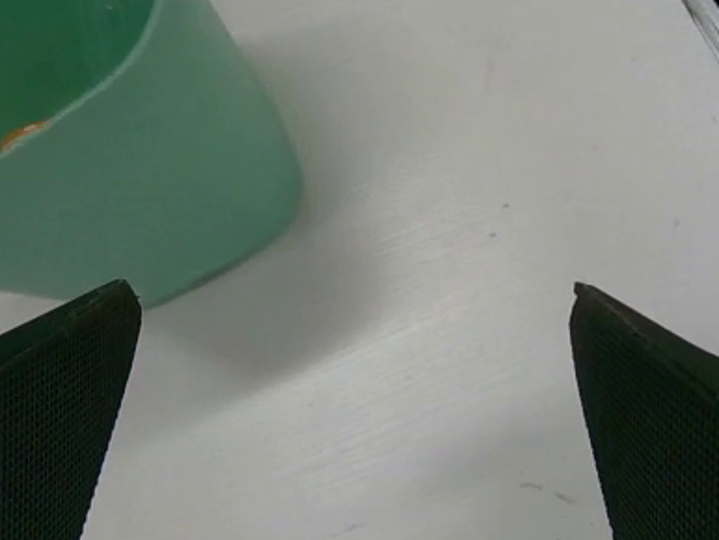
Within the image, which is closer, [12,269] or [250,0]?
[12,269]

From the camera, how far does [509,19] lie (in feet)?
1.702

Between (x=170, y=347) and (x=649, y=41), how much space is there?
398 millimetres

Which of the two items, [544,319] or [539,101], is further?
[539,101]

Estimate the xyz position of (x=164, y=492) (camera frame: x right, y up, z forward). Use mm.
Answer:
(-129, -147, 498)

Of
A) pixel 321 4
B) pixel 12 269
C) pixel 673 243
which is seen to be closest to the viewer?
pixel 12 269

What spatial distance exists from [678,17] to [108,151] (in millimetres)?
402

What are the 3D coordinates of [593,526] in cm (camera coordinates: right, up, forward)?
(14.1, -15.3, 44.2)

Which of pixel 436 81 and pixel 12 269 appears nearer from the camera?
pixel 12 269

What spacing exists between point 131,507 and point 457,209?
0.296 m

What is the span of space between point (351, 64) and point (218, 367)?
0.239m

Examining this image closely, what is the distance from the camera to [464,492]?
18.12 inches

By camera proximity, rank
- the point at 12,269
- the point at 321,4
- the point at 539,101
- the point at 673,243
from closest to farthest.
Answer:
the point at 12,269 → the point at 673,243 → the point at 539,101 → the point at 321,4

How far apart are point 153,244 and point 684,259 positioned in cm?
32.7

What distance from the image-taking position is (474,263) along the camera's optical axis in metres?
0.487

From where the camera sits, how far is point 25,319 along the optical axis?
1.786 feet

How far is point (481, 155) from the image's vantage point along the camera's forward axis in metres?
0.502

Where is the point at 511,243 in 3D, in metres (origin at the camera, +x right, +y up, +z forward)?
(0.102, 0.018, 0.486)

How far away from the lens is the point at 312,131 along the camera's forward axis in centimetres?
53.1

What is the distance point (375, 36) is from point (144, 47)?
0.297 m

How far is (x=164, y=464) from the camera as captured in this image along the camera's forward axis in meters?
0.502

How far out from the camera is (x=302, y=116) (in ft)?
1.754

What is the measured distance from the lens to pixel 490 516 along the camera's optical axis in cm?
45.5
